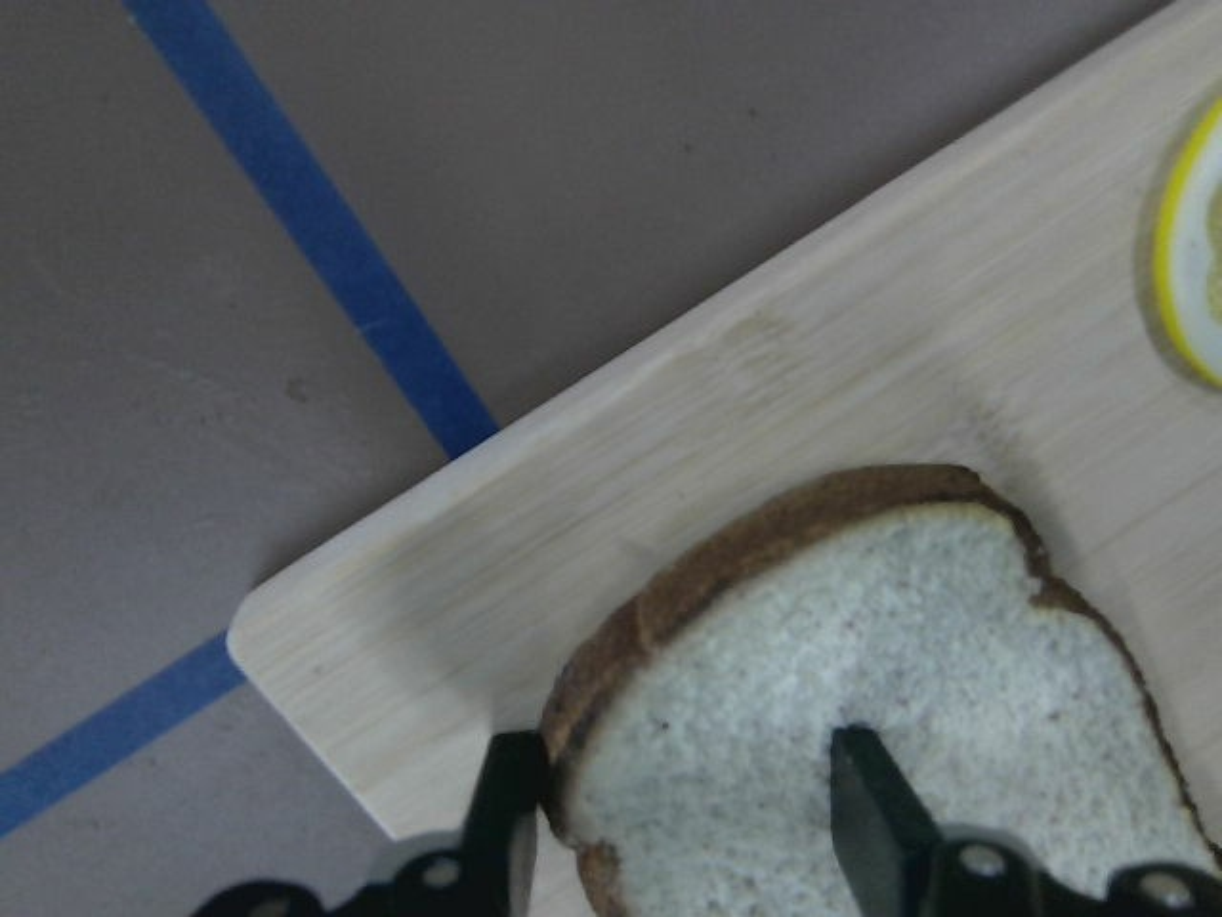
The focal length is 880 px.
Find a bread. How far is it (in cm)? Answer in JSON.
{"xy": [892, 600], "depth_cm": 13.9}
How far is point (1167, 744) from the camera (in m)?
0.159
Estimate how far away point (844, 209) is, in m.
0.150
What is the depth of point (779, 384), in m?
0.141
